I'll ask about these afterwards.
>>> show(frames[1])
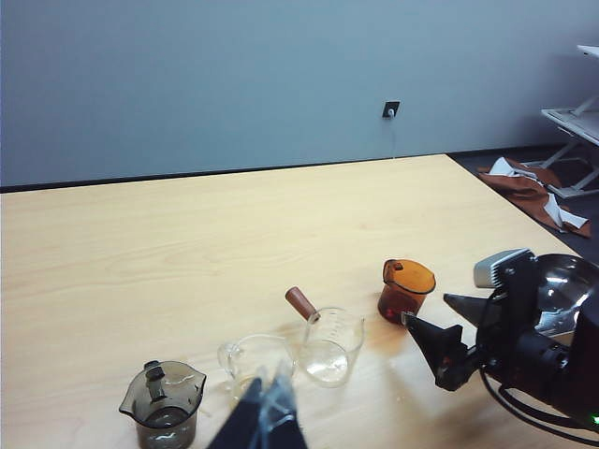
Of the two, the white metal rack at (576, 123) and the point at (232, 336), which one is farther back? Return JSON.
{"answer": "white metal rack at (576, 123)"}

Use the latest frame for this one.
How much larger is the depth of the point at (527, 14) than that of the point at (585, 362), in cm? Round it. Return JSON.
{"answer_cm": 195}

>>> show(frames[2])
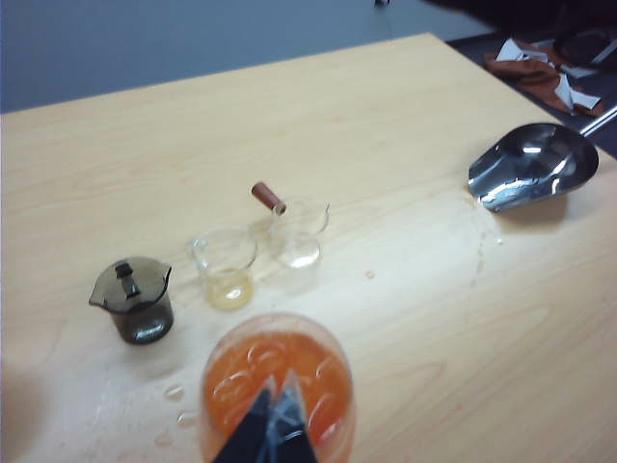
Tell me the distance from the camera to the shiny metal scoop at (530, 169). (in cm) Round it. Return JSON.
{"answer_cm": 60}

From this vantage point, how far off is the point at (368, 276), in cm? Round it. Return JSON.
{"answer_cm": 48}

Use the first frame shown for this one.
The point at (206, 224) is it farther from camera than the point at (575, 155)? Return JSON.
{"answer": false}

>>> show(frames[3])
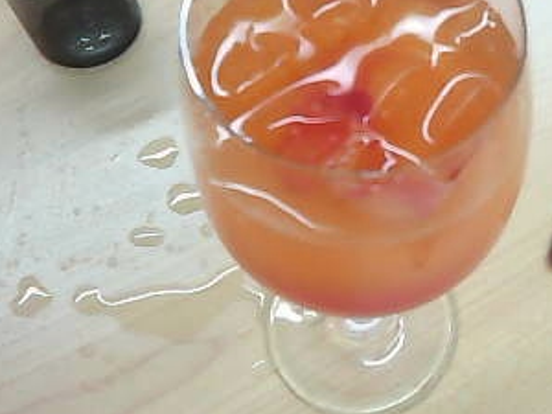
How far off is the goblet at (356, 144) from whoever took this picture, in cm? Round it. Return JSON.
{"answer_cm": 17}

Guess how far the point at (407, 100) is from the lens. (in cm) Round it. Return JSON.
{"answer_cm": 17}

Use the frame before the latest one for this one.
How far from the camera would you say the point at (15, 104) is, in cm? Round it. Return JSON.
{"answer_cm": 163}

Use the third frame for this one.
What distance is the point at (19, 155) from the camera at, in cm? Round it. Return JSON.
{"answer_cm": 38}

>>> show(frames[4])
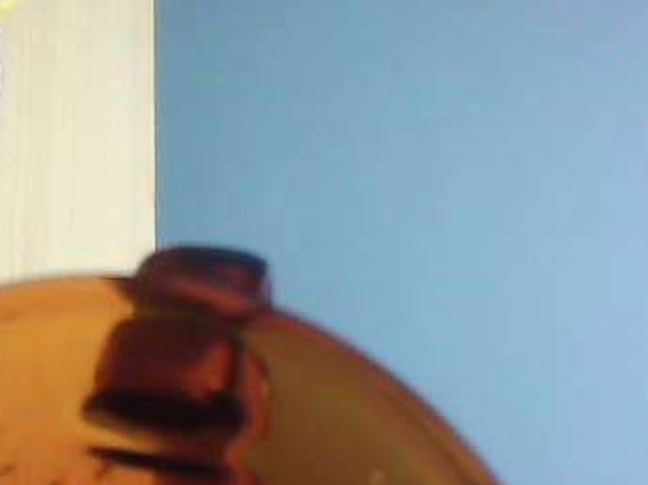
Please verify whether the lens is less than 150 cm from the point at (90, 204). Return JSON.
{"answer": true}

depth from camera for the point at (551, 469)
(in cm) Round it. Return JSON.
{"answer_cm": 164}

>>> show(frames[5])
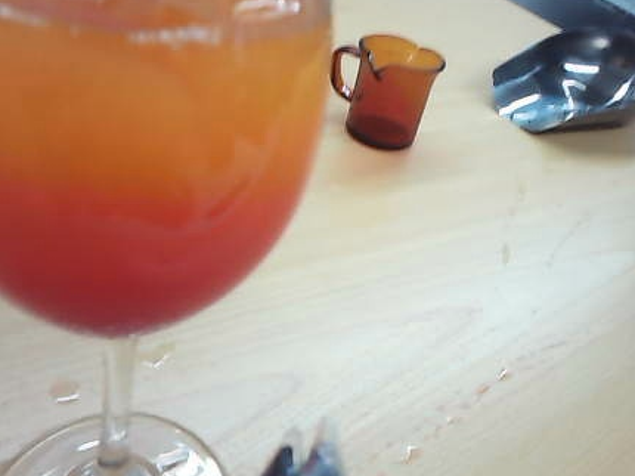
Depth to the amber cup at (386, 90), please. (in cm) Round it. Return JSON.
{"answer_cm": 42}

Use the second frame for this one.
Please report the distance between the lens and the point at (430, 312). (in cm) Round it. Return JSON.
{"answer_cm": 45}

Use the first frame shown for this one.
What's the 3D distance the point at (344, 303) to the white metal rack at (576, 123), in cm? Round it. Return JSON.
{"answer_cm": 274}

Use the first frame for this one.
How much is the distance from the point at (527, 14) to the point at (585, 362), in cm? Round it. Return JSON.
{"answer_cm": 251}

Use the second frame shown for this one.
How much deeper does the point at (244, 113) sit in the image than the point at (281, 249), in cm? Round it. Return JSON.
{"answer_cm": 17}

